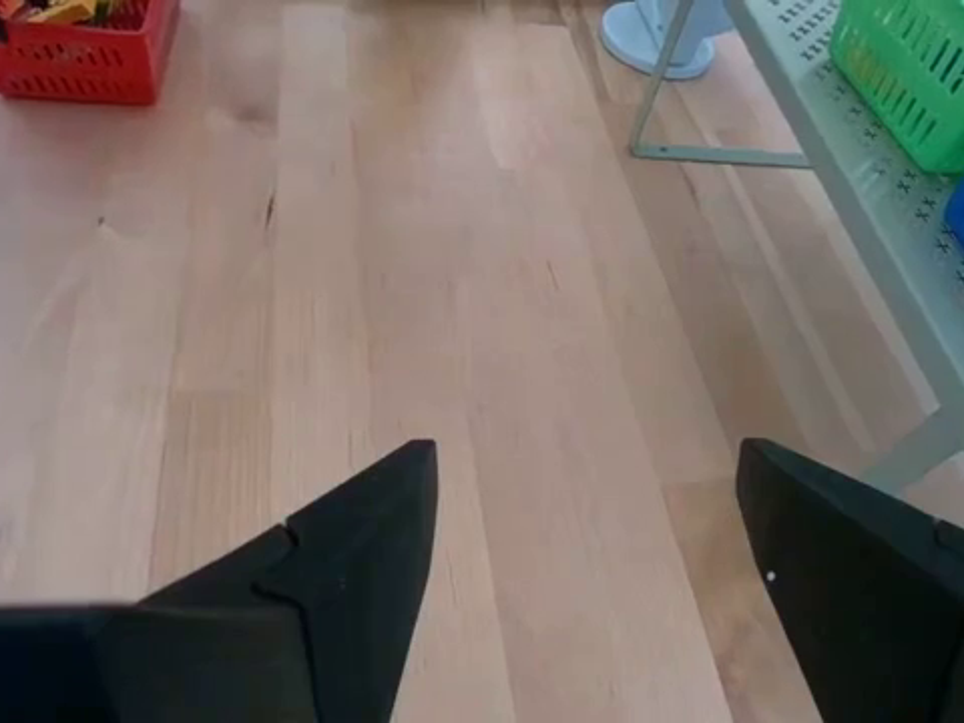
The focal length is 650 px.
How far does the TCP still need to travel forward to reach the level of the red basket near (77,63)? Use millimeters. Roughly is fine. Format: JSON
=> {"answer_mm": 321}
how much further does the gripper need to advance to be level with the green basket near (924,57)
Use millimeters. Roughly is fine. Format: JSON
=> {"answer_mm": 185}
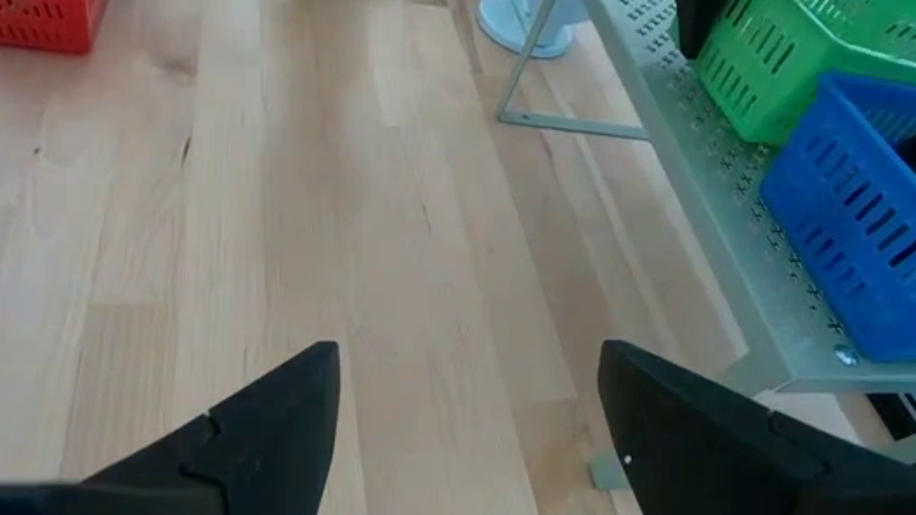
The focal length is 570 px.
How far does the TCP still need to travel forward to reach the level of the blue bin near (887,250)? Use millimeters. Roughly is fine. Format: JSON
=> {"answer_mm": 95}
